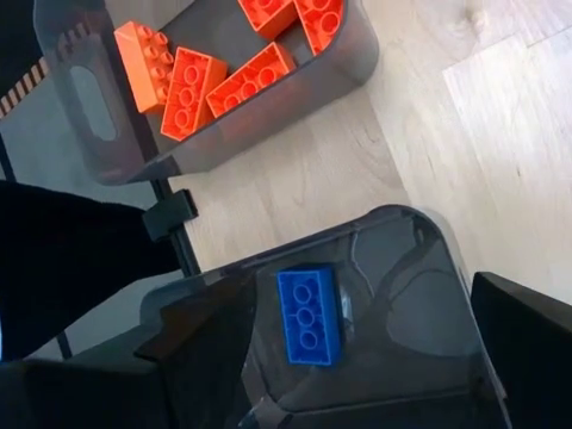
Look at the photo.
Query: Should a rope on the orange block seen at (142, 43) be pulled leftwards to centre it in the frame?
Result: no
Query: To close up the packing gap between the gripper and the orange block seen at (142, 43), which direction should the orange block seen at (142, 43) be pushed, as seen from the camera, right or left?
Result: right
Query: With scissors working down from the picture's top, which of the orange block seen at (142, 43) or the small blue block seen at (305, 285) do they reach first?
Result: the orange block
